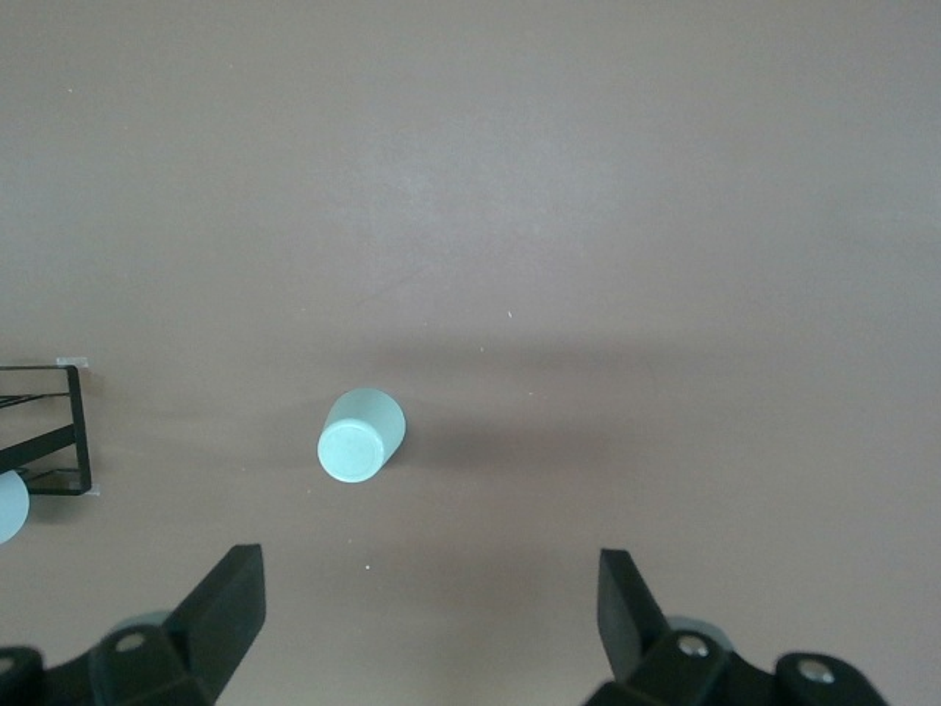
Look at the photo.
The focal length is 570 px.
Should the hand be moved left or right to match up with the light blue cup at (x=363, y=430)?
Left!

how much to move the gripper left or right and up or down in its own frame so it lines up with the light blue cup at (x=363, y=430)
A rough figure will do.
8 centimeters left and 4 centimeters down.

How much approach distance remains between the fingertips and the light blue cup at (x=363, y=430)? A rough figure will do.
Approx. 31 centimeters.

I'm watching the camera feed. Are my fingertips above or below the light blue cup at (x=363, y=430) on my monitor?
Below.

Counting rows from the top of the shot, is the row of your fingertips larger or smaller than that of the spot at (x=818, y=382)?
Larger.

